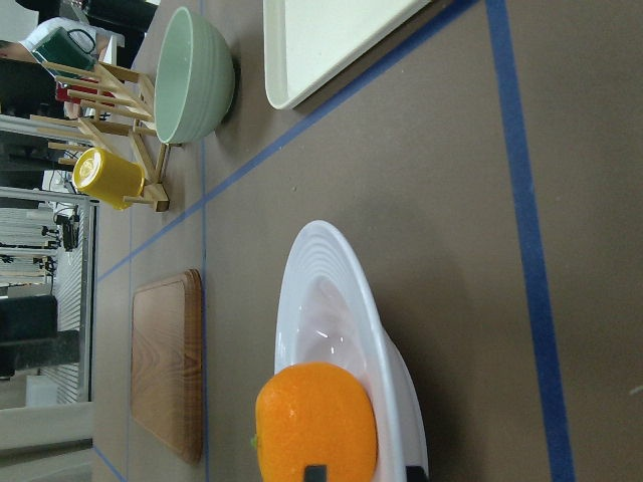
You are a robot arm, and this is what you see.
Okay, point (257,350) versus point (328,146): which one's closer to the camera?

point (328,146)

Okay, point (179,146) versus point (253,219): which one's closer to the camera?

point (253,219)

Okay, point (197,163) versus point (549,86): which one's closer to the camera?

point (549,86)

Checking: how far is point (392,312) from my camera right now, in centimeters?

approximately 26 cm

